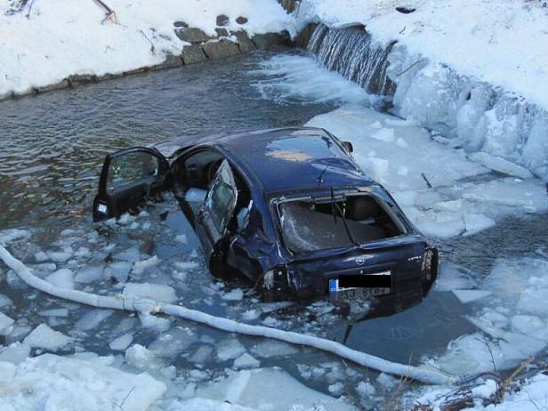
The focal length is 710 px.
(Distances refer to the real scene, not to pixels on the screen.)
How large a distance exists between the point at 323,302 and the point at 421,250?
3.38 feet

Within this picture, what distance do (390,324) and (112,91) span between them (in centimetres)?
900

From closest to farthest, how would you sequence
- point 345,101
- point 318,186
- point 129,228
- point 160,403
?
point 160,403 → point 318,186 → point 129,228 → point 345,101

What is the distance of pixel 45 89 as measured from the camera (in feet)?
44.3

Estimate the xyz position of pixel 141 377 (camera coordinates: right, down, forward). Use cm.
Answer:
(-104, 134, 551)

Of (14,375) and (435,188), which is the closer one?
(14,375)

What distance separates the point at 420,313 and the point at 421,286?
0.25 meters

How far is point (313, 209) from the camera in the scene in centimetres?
676

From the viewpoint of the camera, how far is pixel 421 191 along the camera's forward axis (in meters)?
9.38

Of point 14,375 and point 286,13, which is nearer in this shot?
point 14,375

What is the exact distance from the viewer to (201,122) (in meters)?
11.9

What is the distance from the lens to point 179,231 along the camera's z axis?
8.01 metres

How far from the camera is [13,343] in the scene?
6176 mm

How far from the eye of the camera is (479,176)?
9.87 metres

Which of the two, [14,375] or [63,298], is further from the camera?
[63,298]

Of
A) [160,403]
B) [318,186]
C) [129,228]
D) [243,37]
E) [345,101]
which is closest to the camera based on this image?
[160,403]

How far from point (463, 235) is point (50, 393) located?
16.2 ft

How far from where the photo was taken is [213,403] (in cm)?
526

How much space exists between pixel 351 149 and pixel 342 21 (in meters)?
7.02

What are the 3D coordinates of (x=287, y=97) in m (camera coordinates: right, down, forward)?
(0.25, -1.99, 13.22)

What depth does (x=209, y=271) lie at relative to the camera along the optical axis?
6.98 metres

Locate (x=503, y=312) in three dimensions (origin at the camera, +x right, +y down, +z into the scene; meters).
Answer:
(2.14, 1.00, 6.67)

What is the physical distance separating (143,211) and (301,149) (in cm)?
226
